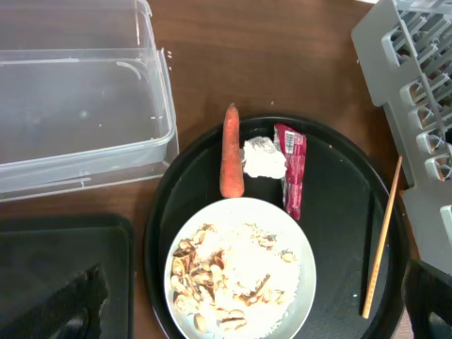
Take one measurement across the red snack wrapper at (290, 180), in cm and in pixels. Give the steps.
True span ≈ 12.7 cm
Opposite edges: (290, 128), (290, 215)
Span in pixels = 215 - 128 = 87 px
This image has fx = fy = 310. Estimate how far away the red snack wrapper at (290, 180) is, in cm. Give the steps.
Distance = focal length · true span / span in pixels = 310 · 12.7 / 87 = 45.3 cm
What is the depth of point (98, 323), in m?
0.092
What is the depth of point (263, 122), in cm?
44.2
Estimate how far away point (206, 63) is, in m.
0.467
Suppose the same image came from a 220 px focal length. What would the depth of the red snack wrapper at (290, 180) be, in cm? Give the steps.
Distance = focal length · true span / span in pixels = 220 · 12.7 / 87 = 32.1 cm
